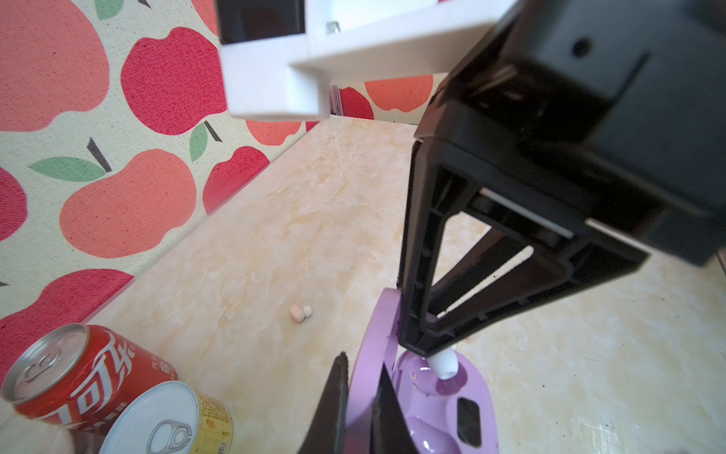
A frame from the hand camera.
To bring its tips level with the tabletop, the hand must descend 7.5 inches.
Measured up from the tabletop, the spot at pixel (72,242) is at 2.9 inches.
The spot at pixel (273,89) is 10.6 inches above the tabletop.
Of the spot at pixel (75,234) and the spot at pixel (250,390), the spot at pixel (250,390) is lower.
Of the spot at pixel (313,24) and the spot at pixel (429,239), the spot at pixel (313,24) is higher.
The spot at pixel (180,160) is 3.5 inches above the tabletop.
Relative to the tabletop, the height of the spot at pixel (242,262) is 0.0 inches.
